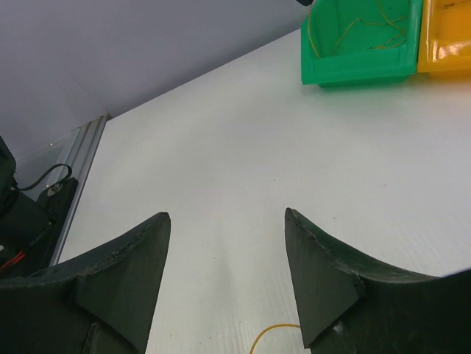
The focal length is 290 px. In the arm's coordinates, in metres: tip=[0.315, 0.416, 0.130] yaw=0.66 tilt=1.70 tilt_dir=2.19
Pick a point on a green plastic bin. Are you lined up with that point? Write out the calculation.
Green plastic bin: at (357, 60)
Spot straight below the gripper: (279, 304)
Gap right in the image ≈ 0.126 m
Gap up in the image ≈ 0.221 m
Image right, in the arm's axes = (cos(yaw), sin(yaw)) = (cos(0.66), sin(0.66)) = (0.790, 0.613)
Image up, in the arm's axes = (-sin(yaw), cos(yaw)) = (-0.613, 0.790)
Move = gap right × image right + gap up × image up = 0.126 × (0.790, 0.613) + 0.221 × (-0.613, 0.790) = (-0.036, 0.252) m
Target = tip + move = (0.315, 0.416) + (-0.036, 0.252) = (0.279, 0.668) m
Length of the move = √((-0.036)² + 0.252²) = 0.255 m
Lined up (within 0.02 m)? 0.255 ≥ 0.02, so no
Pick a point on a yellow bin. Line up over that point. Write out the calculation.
Yellow bin: at (450, 51)
Spot straight below the gripper: (279, 304)
Gap right in the image ≈ 0.199 m
Gap up in the image ≈ 0.182 m
Image right, in the arm's axes = (cos(yaw), sin(yaw)) = (cos(0.66), sin(0.66)) = (0.790, 0.613)
Image up, in the arm's axes = (-sin(yaw), cos(yaw)) = (-0.613, 0.790)
Move = gap right × image right + gap up × image up = 0.199 × (0.790, 0.613) + 0.182 × (-0.613, 0.790) = (0.046, 0.266) m
Target = tip + move = (0.315, 0.416) + (0.046, 0.266) = (0.361, 0.682) m
Length of the move = √(0.046² + 0.266²) = 0.270 m
Lined up to begin with (within 0.02 m)? 0.270 ≥ 0.02, so no
